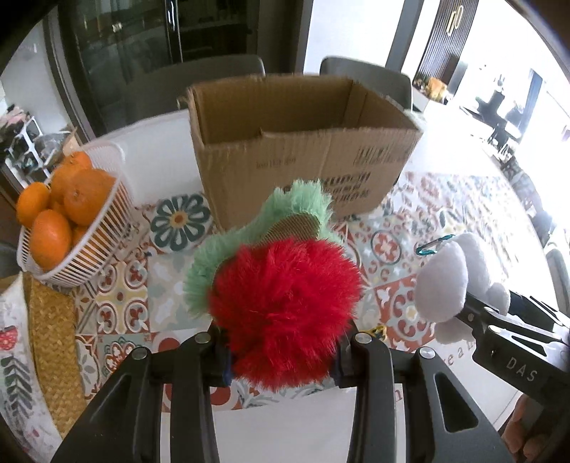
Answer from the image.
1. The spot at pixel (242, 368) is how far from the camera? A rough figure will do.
Around 7 cm.
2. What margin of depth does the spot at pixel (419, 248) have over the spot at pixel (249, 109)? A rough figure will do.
Around 5 cm.
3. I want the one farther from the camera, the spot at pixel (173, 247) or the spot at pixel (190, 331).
The spot at pixel (173, 247).
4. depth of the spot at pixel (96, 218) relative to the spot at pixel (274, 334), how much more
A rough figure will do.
Around 12 cm.
